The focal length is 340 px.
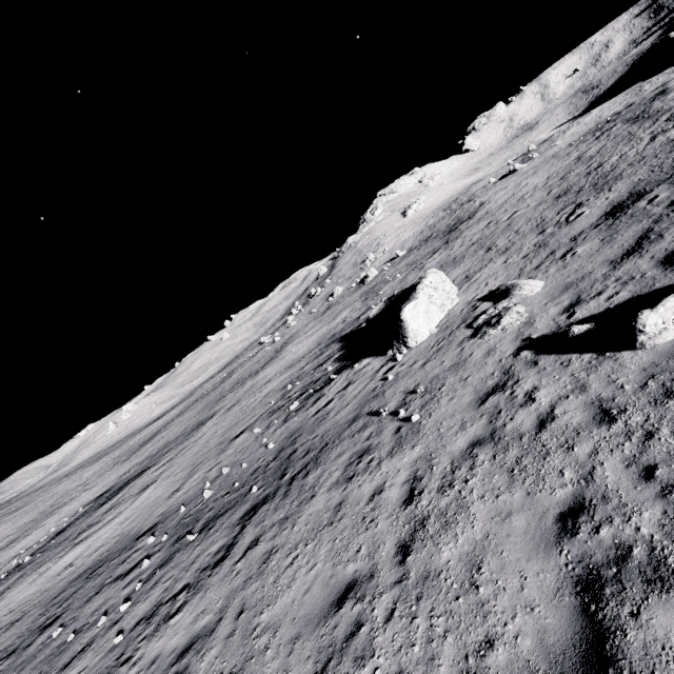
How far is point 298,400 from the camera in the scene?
63.7 feet

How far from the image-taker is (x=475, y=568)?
5266mm

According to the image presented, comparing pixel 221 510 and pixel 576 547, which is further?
pixel 221 510

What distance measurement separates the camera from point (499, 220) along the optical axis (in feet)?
98.3

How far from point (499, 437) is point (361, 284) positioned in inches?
1910

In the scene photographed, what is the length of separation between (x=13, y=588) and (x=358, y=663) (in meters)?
26.8

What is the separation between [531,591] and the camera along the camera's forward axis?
4566mm

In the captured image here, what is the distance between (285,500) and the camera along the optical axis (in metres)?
10.4

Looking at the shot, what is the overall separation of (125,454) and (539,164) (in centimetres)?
6743

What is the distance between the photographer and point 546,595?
443cm

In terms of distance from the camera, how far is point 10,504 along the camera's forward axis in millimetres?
61031

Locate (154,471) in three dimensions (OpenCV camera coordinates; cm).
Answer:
(-1401, 1030, 2584)

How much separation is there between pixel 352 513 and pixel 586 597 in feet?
16.0

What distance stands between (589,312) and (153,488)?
24688 millimetres

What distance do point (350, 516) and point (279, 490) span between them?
4042mm

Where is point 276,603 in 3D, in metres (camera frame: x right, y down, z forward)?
(-1.26, 5.57, 7.04)

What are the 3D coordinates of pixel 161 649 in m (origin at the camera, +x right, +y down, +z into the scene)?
(-4.12, 7.34, 7.92)

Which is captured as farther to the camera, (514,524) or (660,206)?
(660,206)

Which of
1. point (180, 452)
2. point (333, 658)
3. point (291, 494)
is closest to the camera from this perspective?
point (333, 658)

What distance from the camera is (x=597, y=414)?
251 inches

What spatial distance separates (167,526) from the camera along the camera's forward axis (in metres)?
14.4

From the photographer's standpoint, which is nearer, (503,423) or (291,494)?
(503,423)

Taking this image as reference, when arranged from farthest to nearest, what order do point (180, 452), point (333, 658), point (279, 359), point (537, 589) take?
point (279, 359) > point (180, 452) > point (333, 658) > point (537, 589)
